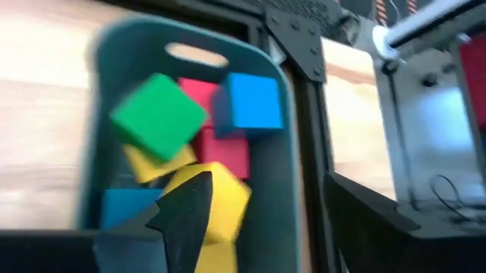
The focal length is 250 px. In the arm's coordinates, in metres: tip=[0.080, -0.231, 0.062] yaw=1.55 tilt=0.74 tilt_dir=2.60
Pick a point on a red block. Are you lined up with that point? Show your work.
Red block: at (225, 151)
Where the gripper would land if lowered straight down: (243, 183)
Offset right in the picture ≈ -0.006 m
Offset up in the picture ≈ 0.020 m
Picture right, in the arm's axes = (cos(yaw), sin(yaw)) = (cos(1.55), sin(1.55)) = (0.021, 1.000)
Picture up, in the arm's axes = (-sin(yaw), cos(yaw)) = (-1.000, 0.021)
Move = offset right · picture right + offset up · picture up = -0.006 · (0.021, 1.000) + 0.020 · (-1.000, 0.021) = (-0.020, -0.006) m
Goal = tip + move = (0.080, -0.231) + (-0.020, -0.006) = (0.060, -0.237) m
Length of the move = √((-0.020)² + (-0.006)²) = 0.021 m
Lined up (within 0.02 m)? 0.021 ≥ 0.02, so no
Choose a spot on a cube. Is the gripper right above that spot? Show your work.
Cube: at (157, 117)
Where the gripper would land if lowered straight down: (243, 183)
Offset right in the picture ≈ -0.049 m
Offset up in the picture ≈ 0.025 m
Picture right, in the arm's axes = (cos(yaw), sin(yaw)) = (cos(1.55), sin(1.55)) = (0.021, 1.000)
Picture up, in the arm's axes = (-sin(yaw), cos(yaw)) = (-1.000, 0.021)
Move = offset right · picture right + offset up · picture up = -0.049 · (0.021, 1.000) + 0.025 · (-1.000, 0.021) = (-0.026, -0.048) m
Goal = tip + move = (0.080, -0.231) + (-0.026, -0.048) = (0.054, -0.279) m
Length of the move = √((-0.026)² + (-0.048)²) = 0.055 m
Lined up (within 0.02 m)? 0.055 ≥ 0.02, so no
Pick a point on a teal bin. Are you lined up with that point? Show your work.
Teal bin: at (132, 56)
Where the gripper would land if lowered straight down: (243, 183)
Offset right in the picture ≈ -0.062 m
Offset up in the picture ≈ 0.063 m
Picture right, in the arm's axes = (cos(yaw), sin(yaw)) = (cos(1.55), sin(1.55)) = (0.021, 1.000)
Picture up, in the arm's axes = (-sin(yaw), cos(yaw)) = (-1.000, 0.021)
Move = offset right · picture right + offset up · picture up = -0.062 · (0.021, 1.000) + 0.063 · (-1.000, 0.021) = (-0.064, -0.061) m
Goal = tip + move = (0.080, -0.231) + (-0.064, -0.061) = (0.016, -0.292) m
Length of the move = √((-0.064)² + (-0.061)²) = 0.088 m
Lined up (within 0.02 m)? 0.088 ≥ 0.02, so no
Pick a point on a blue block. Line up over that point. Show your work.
Blue block: at (245, 101)
Where the gripper would land if lowered straight down: (243, 183)
Offset right in the picture ≈ -0.006 m
Offset up in the picture ≈ 0.040 m
Picture right, in the arm's axes = (cos(yaw), sin(yaw)) = (cos(1.55), sin(1.55)) = (0.021, 1.000)
Picture up, in the arm's axes = (-sin(yaw), cos(yaw)) = (-1.000, 0.021)
Move = offset right · picture right + offset up · picture up = -0.006 · (0.021, 1.000) + 0.040 · (-1.000, 0.021) = (-0.040, -0.005) m
Goal = tip + move = (0.080, -0.231) + (-0.040, -0.005) = (0.040, -0.236) m
Length of the move = √((-0.040)² + (-0.005)²) = 0.040 m
Lined up already (within 0.02 m)? 0.040 ≥ 0.02, so no
